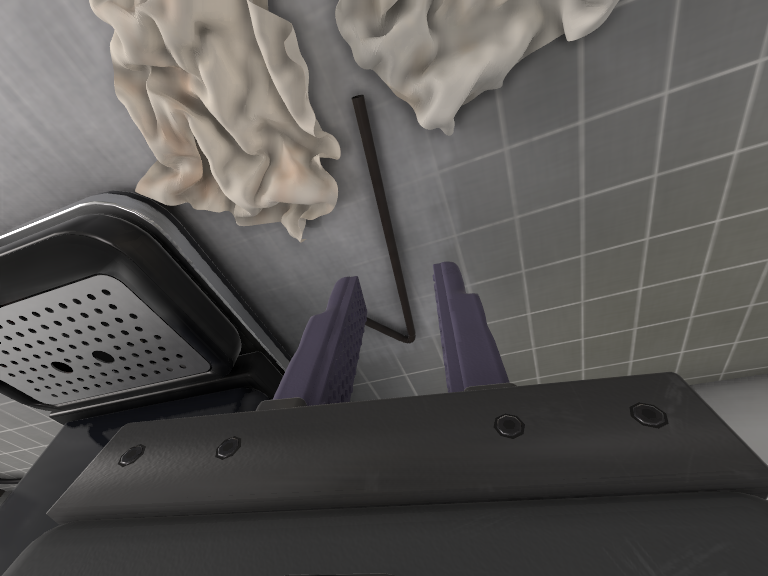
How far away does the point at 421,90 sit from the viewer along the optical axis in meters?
0.143

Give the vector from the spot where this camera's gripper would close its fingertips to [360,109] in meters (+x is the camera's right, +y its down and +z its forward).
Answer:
(-0.017, -0.083, 0.005)

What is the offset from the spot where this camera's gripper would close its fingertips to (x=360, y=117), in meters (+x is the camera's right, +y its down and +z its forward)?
(-0.018, -0.081, 0.007)

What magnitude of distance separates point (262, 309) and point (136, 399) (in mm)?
119

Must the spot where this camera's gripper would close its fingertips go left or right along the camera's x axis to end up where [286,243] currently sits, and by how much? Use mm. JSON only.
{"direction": "left", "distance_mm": 68}

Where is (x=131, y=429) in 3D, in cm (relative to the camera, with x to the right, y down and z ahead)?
(-5.4, 3.0, 7.3)

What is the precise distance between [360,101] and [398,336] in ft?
0.529

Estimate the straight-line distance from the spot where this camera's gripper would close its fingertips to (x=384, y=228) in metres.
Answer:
0.058

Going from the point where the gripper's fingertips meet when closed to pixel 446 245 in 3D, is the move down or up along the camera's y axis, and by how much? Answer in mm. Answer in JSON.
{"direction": "up", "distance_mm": 27}

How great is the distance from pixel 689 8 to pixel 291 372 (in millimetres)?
205

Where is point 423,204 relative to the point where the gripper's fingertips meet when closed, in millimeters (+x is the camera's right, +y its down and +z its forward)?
(16, -48, 42)

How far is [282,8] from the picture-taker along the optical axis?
5.52 inches

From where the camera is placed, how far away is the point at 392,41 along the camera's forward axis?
0.130 m

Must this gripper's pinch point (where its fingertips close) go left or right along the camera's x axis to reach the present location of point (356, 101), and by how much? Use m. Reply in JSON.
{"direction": "left", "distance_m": 0.019}

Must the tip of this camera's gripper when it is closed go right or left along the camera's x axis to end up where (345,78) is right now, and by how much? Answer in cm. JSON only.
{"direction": "left", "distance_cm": 2.4}

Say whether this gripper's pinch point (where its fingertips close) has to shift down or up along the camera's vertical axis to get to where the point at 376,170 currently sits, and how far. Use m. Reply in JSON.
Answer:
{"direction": "up", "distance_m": 0.061}

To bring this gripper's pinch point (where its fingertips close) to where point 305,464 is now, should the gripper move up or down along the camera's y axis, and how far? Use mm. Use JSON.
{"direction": "down", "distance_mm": 29}

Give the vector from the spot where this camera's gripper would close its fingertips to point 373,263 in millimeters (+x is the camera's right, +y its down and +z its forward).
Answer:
(-13, -16, 70)

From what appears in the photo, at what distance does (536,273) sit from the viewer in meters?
0.223

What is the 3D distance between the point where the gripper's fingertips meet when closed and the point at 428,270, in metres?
0.076
